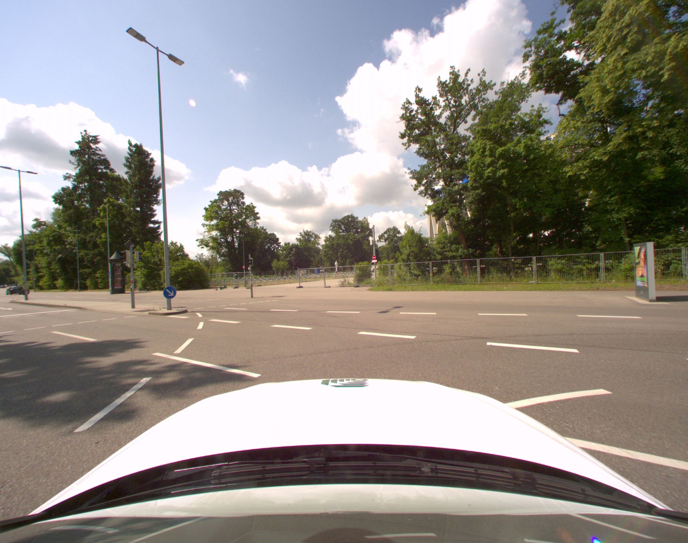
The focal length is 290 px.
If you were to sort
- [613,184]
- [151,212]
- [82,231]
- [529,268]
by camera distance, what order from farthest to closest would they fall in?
[82,231] > [151,212] > [529,268] > [613,184]

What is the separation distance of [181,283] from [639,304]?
41.2 m

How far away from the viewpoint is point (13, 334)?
29.0 feet

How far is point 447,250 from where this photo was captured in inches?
1016

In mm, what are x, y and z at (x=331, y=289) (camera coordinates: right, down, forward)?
(-1096, 1584, 25407)

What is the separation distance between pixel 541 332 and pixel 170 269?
41.5 metres

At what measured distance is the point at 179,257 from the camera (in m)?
38.7

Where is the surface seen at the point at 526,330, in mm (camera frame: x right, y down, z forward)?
(4458, 1430, 7040)

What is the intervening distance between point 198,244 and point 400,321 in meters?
67.8

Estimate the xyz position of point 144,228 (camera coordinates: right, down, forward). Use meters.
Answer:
(-36.89, -7.82, 52.43)

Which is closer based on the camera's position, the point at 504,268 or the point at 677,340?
the point at 677,340

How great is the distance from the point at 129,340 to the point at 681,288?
23.1 meters

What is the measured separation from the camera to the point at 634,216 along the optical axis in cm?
1895

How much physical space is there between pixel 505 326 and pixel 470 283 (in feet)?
41.5

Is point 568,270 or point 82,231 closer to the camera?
point 568,270

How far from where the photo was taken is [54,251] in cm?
5510

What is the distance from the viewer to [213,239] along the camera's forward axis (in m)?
61.0

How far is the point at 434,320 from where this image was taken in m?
9.01

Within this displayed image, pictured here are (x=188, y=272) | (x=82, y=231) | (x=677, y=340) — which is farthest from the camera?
(x=82, y=231)

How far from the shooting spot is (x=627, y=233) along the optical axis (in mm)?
19093

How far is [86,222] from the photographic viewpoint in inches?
1996

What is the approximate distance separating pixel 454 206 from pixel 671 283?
12.5m

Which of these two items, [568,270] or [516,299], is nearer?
[516,299]
